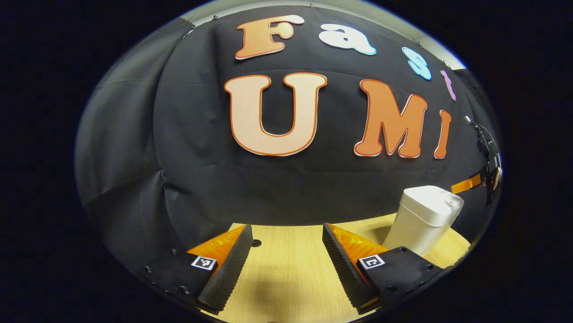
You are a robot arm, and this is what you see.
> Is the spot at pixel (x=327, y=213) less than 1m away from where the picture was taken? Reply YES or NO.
YES
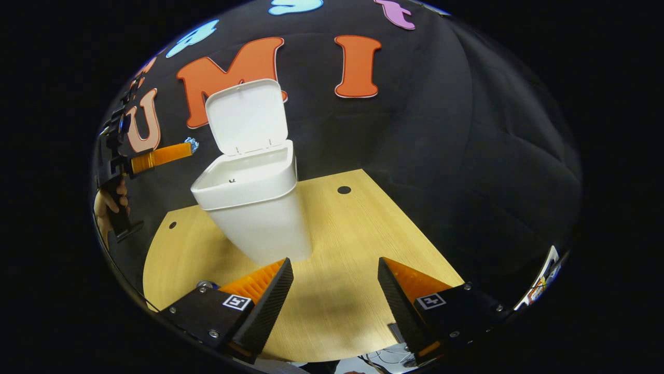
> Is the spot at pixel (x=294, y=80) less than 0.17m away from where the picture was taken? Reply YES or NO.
NO
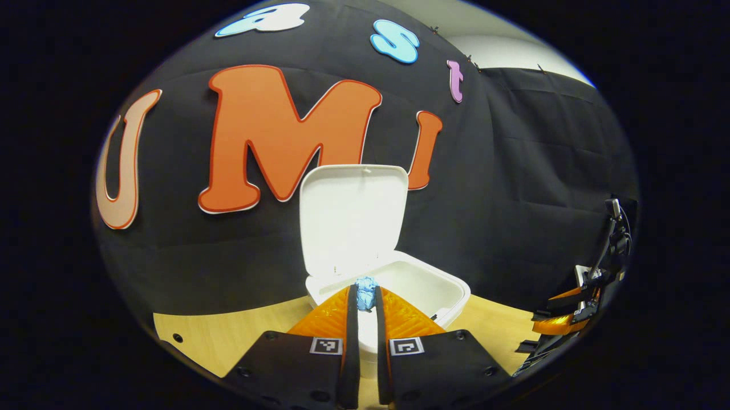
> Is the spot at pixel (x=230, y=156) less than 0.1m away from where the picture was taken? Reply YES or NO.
NO
